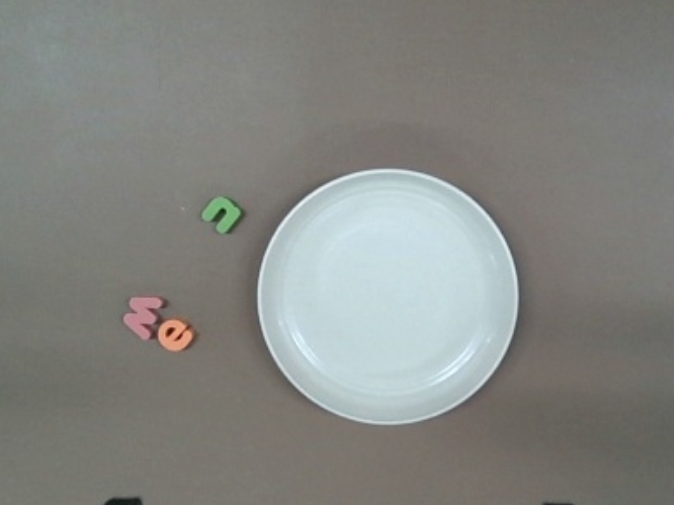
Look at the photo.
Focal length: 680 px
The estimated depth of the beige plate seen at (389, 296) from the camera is 53 cm.
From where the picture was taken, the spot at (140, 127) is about 53 cm away.
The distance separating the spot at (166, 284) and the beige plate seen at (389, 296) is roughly 18 cm.
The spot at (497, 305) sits 51 cm from the camera.
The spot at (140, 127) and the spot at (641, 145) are 39 cm apart.
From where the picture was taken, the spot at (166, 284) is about 55 cm away.
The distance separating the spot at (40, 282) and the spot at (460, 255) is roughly 33 cm.
